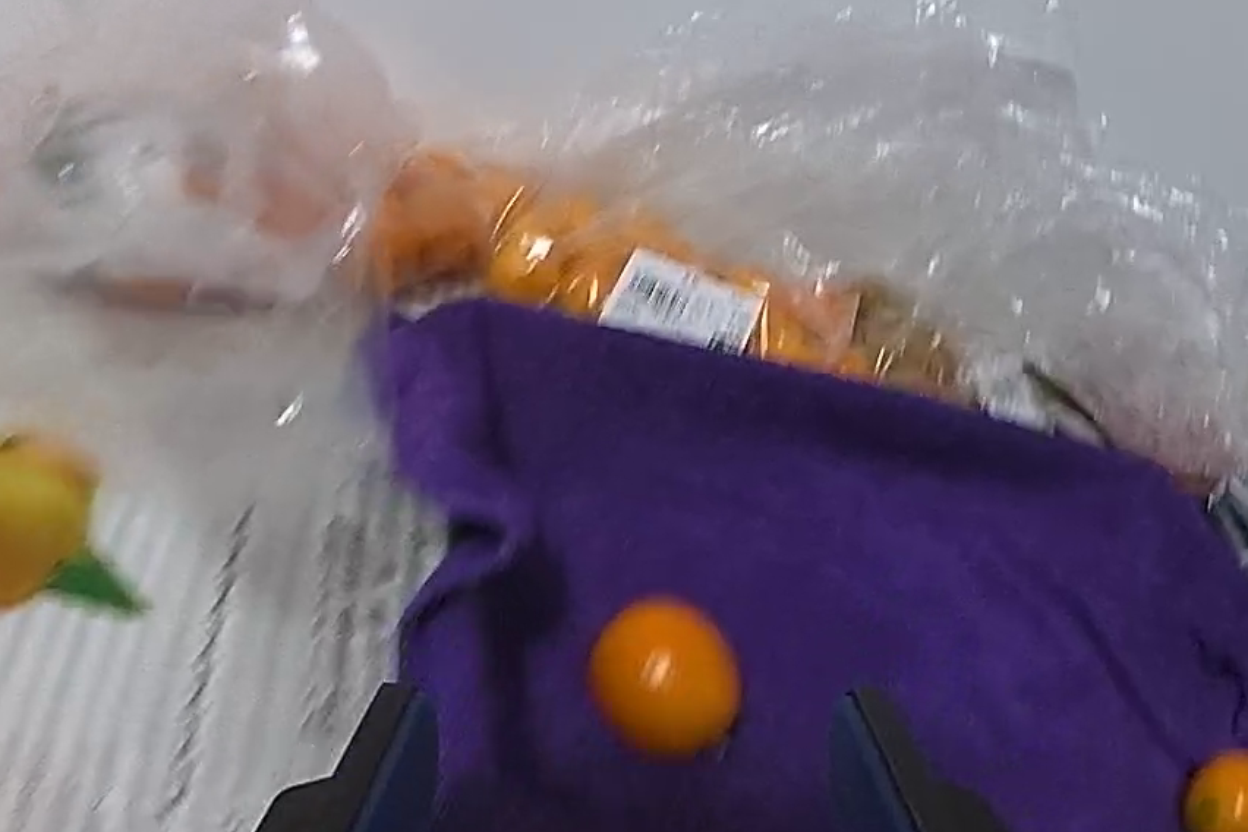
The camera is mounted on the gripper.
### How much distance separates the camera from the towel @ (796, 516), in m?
approximately 0.301 metres

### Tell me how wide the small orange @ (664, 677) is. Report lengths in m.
approximately 0.037 metres

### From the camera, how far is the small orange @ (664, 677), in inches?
approximately 7.7 inches

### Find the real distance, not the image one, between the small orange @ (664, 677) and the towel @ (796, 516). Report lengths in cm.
approximately 12.0 centimetres

